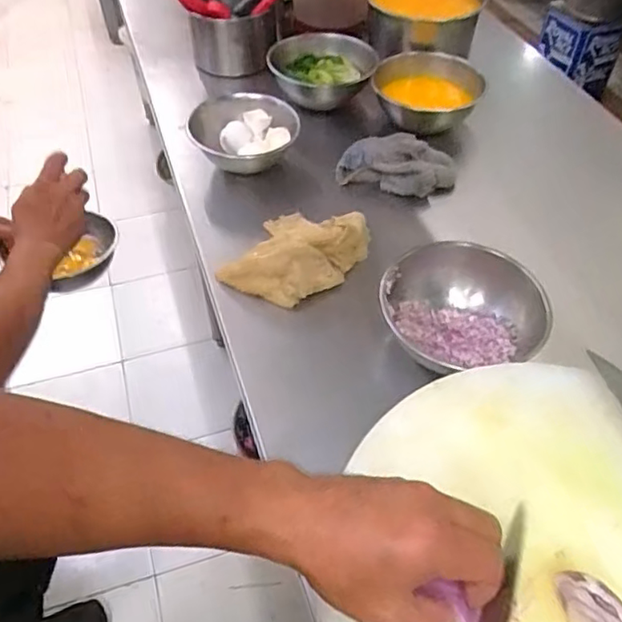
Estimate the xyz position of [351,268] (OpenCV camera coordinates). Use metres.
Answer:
(0.051, -0.054, 0.746)

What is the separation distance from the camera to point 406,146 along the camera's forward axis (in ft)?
2.79

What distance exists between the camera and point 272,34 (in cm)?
104.0

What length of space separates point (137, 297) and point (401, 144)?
1213mm

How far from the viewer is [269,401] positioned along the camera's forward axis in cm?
73.3

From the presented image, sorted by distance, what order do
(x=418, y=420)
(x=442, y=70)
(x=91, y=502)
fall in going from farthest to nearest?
1. (x=442, y=70)
2. (x=418, y=420)
3. (x=91, y=502)

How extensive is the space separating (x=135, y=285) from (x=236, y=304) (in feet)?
4.08

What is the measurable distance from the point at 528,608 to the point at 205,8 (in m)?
0.96

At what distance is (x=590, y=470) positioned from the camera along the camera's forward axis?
0.46m

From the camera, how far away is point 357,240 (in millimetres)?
727

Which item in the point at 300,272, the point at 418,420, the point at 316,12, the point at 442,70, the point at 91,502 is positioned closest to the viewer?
the point at 91,502

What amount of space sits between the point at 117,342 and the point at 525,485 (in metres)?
1.56

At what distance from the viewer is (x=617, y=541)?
43.1 centimetres

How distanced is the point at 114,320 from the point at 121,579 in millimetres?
802

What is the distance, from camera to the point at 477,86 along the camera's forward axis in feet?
3.10

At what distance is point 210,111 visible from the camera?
2.882ft

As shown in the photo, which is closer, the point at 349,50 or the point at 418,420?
the point at 418,420

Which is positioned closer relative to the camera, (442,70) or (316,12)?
(442,70)

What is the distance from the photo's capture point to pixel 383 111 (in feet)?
3.08

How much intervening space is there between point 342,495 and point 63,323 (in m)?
1.66

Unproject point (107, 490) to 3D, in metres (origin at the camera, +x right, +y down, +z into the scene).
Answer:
(-0.108, 0.095, 0.315)

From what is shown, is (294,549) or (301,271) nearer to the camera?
(294,549)

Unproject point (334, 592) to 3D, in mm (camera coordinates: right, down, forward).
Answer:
(13, 160, 338)
